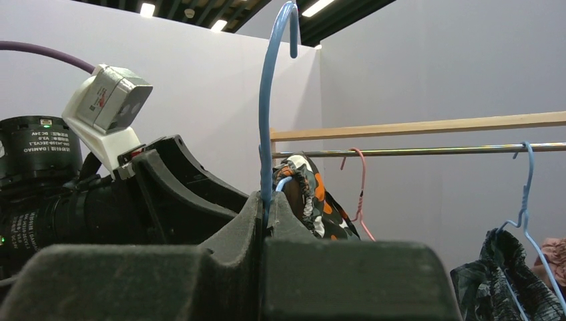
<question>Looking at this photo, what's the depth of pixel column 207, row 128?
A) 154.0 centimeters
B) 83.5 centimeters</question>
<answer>B</answer>
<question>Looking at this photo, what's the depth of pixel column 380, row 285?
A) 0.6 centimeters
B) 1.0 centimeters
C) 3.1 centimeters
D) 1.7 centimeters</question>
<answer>C</answer>
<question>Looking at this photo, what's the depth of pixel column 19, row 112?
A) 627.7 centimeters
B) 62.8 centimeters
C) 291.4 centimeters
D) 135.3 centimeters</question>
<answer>B</answer>
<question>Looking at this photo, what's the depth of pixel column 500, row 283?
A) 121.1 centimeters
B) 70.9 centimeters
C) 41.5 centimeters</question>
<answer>C</answer>
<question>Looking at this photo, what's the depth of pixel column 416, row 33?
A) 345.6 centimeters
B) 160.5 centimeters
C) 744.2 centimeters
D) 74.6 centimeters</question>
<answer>D</answer>
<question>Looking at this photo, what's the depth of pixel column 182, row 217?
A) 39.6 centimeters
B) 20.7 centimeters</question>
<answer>B</answer>
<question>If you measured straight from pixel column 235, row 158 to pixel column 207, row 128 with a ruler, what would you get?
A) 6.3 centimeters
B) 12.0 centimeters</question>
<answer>B</answer>
